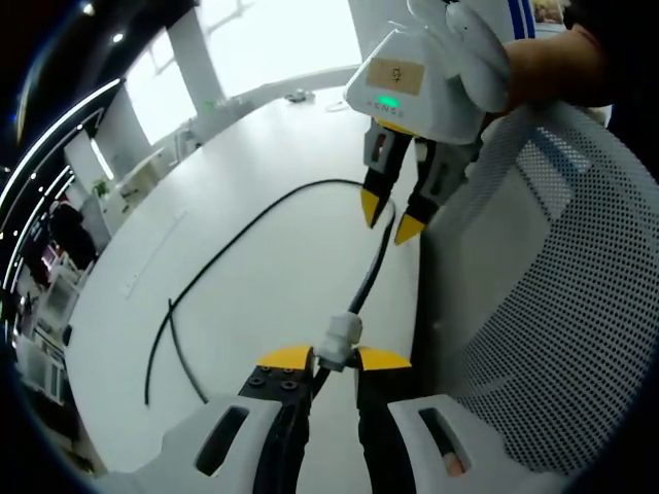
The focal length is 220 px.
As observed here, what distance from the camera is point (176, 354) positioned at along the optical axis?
0.232 metres

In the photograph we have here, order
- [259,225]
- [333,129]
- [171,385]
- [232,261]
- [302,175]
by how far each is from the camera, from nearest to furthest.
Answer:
1. [171,385]
2. [232,261]
3. [259,225]
4. [302,175]
5. [333,129]

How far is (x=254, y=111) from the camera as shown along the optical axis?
4.629ft

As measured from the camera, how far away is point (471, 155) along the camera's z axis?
0.112 m

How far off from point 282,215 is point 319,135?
1.286ft

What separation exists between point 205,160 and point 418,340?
1.020m

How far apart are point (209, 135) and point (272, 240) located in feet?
4.433

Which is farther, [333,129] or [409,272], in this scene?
[333,129]

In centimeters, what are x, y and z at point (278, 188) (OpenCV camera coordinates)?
(-11.7, -13.0, 44.3)

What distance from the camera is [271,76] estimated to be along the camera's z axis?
1.818 m

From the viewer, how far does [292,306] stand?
256 millimetres

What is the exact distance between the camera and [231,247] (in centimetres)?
35.3

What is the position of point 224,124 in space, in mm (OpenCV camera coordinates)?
(-794, -922, 1265)

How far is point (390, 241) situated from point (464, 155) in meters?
0.182

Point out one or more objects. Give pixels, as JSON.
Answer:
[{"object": "white cable gland", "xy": [340, 336]}]

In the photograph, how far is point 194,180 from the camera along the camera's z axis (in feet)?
2.138

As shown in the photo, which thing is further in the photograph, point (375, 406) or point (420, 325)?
point (420, 325)

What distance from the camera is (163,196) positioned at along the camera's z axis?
67.4 cm
